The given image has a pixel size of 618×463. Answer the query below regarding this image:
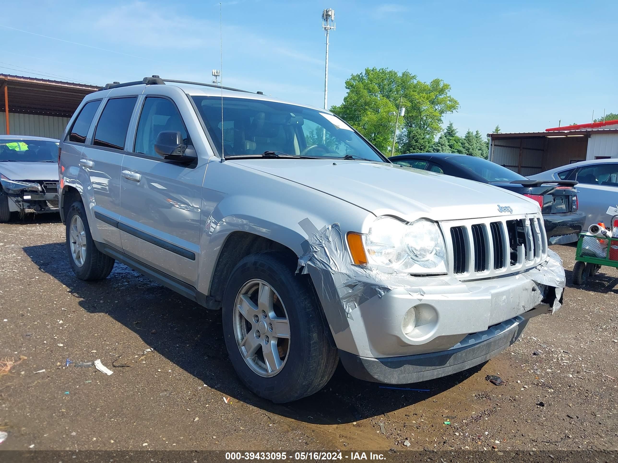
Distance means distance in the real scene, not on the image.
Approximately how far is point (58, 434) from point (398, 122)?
64.8m

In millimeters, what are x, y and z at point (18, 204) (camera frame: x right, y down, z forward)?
(-5226, -489, 8812)

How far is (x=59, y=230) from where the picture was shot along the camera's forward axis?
858cm

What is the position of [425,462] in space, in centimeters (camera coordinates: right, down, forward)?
(59, 117, 248)

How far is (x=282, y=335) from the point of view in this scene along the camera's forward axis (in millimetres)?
2793

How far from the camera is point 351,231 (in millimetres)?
2451

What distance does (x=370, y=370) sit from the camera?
96.9 inches

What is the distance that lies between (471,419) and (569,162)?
1205 inches

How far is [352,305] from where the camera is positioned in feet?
7.92

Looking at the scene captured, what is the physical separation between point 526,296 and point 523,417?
0.75m

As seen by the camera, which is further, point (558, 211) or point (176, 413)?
point (558, 211)

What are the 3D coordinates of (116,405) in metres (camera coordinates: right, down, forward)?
(-1.13, 1.03, 2.89)

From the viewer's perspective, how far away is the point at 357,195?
2.66 metres

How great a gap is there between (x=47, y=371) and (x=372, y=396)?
7.12 ft

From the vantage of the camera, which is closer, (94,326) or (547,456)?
(547,456)

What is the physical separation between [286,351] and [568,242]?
5191mm

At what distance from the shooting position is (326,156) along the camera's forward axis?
13.1ft

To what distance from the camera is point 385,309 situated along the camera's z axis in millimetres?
2346

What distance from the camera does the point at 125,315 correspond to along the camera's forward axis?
14.5 ft

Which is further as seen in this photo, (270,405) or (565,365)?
(565,365)

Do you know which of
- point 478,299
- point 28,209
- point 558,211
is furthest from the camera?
point 28,209

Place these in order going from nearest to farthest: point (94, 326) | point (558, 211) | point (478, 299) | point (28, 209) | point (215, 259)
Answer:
point (478, 299)
point (215, 259)
point (94, 326)
point (558, 211)
point (28, 209)

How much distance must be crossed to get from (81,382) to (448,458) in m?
2.28
